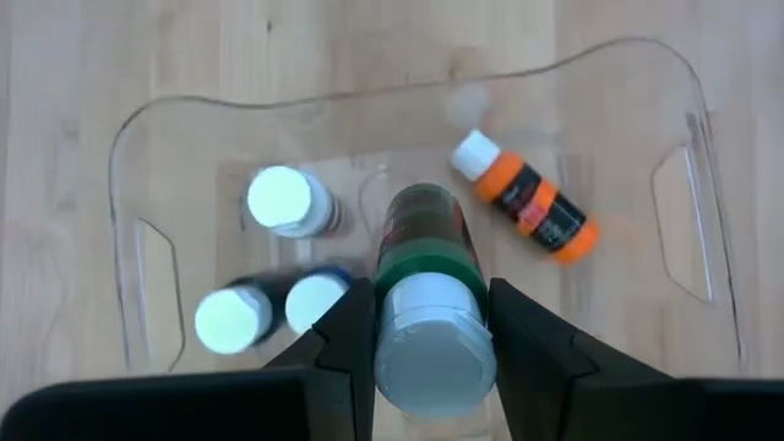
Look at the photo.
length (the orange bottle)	9.8cm.
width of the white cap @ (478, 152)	2.2cm.
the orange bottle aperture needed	3.0cm.
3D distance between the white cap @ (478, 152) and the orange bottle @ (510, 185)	2.8cm.
